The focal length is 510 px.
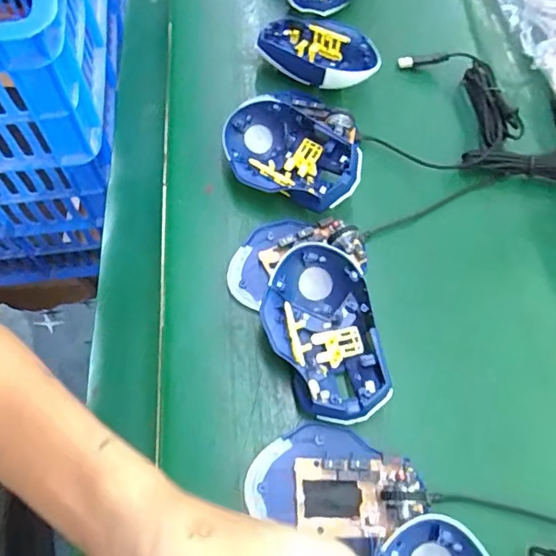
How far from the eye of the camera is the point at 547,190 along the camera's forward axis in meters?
0.455

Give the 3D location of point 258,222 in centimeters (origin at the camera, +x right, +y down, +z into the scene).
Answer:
(-1.8, -4.9, 42.7)

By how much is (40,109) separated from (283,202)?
0.719ft

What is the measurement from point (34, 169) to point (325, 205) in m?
0.284

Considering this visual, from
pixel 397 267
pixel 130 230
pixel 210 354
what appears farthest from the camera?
pixel 397 267

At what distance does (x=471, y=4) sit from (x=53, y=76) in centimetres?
45.5

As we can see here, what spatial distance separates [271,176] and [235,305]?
0.110m

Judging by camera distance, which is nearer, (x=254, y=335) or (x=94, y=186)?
(x=254, y=335)

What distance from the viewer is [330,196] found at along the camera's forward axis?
40.4 cm

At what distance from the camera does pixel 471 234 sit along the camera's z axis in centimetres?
46.4

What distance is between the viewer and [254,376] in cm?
37.6

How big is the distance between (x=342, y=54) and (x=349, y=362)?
29.7cm

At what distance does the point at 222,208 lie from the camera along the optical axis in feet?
1.423

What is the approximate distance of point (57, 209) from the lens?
0.530m

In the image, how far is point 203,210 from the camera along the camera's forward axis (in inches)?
17.13

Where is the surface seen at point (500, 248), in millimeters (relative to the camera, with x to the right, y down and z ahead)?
(192, -29, 461)

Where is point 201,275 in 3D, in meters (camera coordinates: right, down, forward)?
(-0.064, -0.004, 0.406)

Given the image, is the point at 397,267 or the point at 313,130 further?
the point at 397,267

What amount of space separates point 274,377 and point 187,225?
14.8cm

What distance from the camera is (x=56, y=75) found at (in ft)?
1.213

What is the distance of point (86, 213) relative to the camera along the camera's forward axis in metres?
0.548

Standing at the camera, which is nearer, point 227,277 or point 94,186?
point 227,277

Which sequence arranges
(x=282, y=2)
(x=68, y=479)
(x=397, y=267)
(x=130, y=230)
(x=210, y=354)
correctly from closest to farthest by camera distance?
(x=68, y=479), (x=210, y=354), (x=130, y=230), (x=397, y=267), (x=282, y=2)
